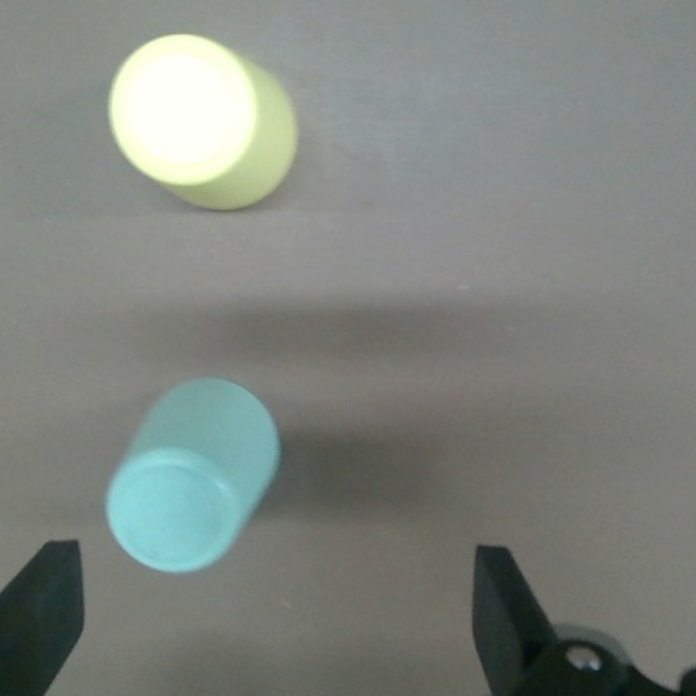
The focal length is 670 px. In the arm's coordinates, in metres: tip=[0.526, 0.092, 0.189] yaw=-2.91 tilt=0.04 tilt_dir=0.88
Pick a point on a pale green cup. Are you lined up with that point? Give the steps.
Pale green cup: pixel (188, 480)
Spot straight below the gripper: (316, 382)
Offset right in the image: about -0.050 m
Offset up in the image: about -0.021 m
Image right, in the arm's axes = (cos(yaw), sin(yaw)) = (cos(-2.91), sin(-2.91)) = (-0.973, -0.230)
Image up, in the arm's axes = (-sin(yaw), cos(yaw)) = (0.230, -0.973)
Move = offset right * image right + offset up * image up = -0.050 * (-0.973, -0.230) + (-0.021) * (0.230, -0.973) = (0.044, 0.032) m
Goal = tip + move = (0.526, 0.092) + (0.044, 0.032) = (0.570, 0.124) m
Length of the move = sqrt(0.044^2 + 0.032^2) = 0.054 m
Lined up (within 0.02 m)? 0.054 >= 0.02, so no
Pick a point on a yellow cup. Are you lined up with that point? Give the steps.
Yellow cup: pixel (196, 119)
Spot straight below the gripper: (316, 382)
Offset right in the image: about -0.039 m
Offset up in the image: about 0.122 m
Image right, in the arm's axes = (cos(yaw), sin(yaw)) = (cos(-2.91), sin(-2.91)) = (-0.973, -0.230)
Image up, in the arm's axes = (-sin(yaw), cos(yaw)) = (0.230, -0.973)
Move = offset right * image right + offset up * image up = -0.039 * (-0.973, -0.230) + 0.122 * (0.230, -0.973) = (0.066, -0.110) m
Goal = tip + move = (0.526, 0.092) + (0.066, -0.110) = (0.592, -0.018) m
Length of the move = sqrt(0.066^2 + (-0.110)^2) = 0.128 m
Lined up (within 0.02 m)? 0.128 >= 0.02, so no
